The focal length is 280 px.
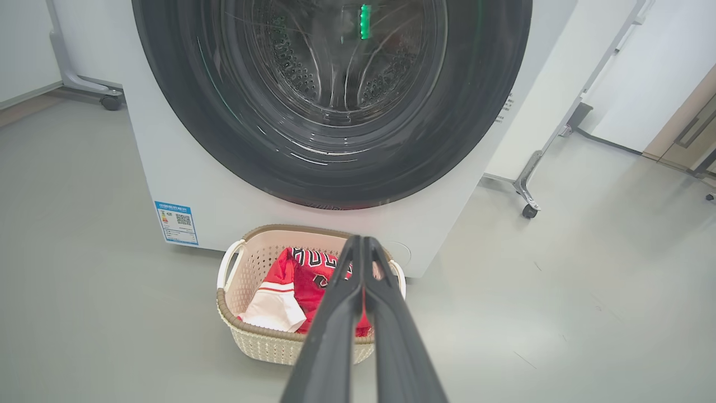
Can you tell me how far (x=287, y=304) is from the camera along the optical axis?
40.8cm

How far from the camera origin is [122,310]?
44.9cm

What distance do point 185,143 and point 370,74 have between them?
0.992ft

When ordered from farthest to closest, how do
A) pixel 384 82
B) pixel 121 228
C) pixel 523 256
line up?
1. pixel 523 256
2. pixel 121 228
3. pixel 384 82

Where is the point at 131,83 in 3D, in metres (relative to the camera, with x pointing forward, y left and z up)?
(0.372, 0.317, 0.159)

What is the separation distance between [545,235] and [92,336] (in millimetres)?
1221

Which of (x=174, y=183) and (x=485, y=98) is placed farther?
(x=174, y=183)

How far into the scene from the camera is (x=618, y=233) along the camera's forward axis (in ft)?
3.776

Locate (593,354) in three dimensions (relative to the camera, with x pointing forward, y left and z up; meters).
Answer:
(0.613, -0.533, -0.357)

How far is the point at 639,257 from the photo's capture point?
1.029 meters

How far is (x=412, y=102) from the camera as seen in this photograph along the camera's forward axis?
0.403 m

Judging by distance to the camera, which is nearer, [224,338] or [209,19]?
[209,19]

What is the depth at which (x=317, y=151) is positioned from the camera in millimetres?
434

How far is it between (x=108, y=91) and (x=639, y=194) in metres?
2.726

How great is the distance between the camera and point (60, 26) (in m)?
0.788

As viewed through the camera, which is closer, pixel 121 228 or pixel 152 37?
pixel 152 37

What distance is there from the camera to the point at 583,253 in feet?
3.105

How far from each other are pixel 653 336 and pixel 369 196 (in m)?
0.898

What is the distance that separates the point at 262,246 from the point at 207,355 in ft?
0.607

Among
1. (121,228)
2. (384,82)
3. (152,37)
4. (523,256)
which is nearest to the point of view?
(152,37)

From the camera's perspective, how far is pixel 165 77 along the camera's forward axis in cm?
34.3

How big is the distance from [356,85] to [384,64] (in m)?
0.052

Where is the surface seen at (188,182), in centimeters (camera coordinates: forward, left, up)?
(46.6, 29.1, 2.6)
